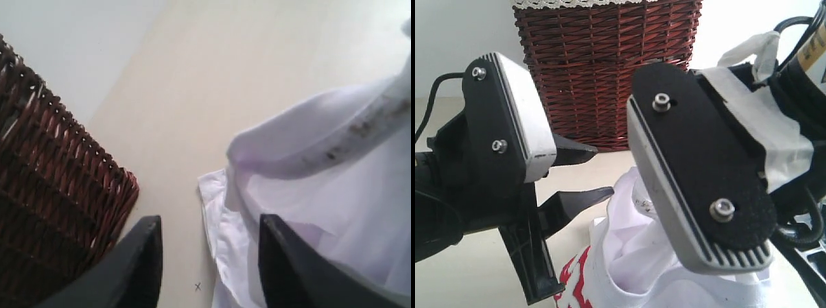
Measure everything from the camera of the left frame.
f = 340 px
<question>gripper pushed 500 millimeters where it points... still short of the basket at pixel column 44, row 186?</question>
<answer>no</answer>
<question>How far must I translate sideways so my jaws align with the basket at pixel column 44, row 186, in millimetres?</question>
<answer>left: 180 millimeters</answer>
